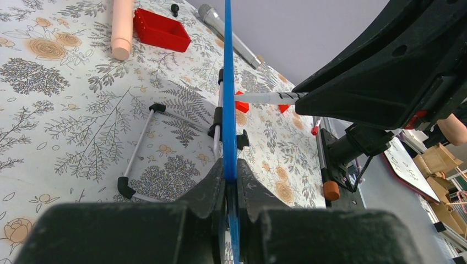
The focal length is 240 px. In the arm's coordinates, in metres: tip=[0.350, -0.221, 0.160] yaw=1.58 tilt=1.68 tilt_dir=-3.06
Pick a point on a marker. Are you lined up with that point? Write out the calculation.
Marker: at (273, 98)
Going straight down, the gripper lands at: (150, 246)
Error right in the image ≈ 0.025 m
Error up in the image ≈ 0.064 m
Image right, in the arm's axes = (cos(yaw), sin(yaw)) = (cos(1.58), sin(1.58)) = (-0.009, 1.000)
Image up, in the arm's axes = (-sin(yaw), cos(yaw)) = (-1.000, -0.009)
Move = error right · image right + error up · image up = 0.025 · (-0.009, 1.000) + 0.064 · (-1.000, -0.009) = (-0.064, 0.024) m
Goal = tip + move = (0.350, -0.221) + (-0.064, 0.024) = (0.286, -0.197) m
Length of the move = √((-0.064)² + 0.024²) = 0.068 m
Lined up (within 0.02 m)? 0.068 ≥ 0.02, so no
